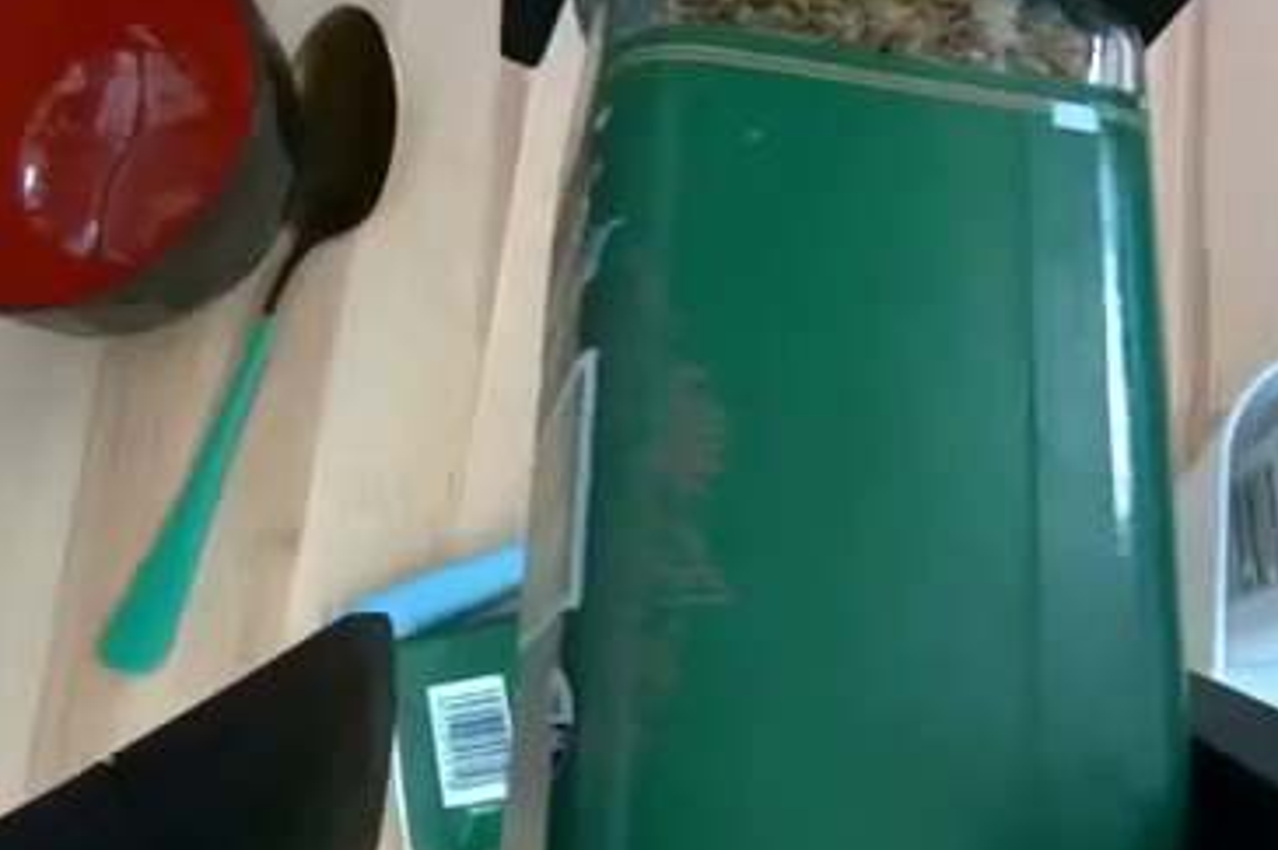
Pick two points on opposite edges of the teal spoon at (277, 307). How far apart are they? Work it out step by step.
Real size ≈ 19.5 cm
Opposite edges: (156, 669), (374, 19)
Size in pixels = √((374 − 156)² + (669 − 19)²) = 686 px
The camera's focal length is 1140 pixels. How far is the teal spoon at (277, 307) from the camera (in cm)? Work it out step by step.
Depth = focal length × real size / size in pixels = 1140 × 19.5 / 686 = 32.4 cm
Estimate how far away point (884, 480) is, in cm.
7.4
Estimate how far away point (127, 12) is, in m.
0.312
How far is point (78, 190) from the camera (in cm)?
32.5
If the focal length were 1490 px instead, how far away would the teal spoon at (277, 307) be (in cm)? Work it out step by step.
Depth = focal length × real size / size in pixels = 1490 × 19.5 / 686 = 42.4 cm
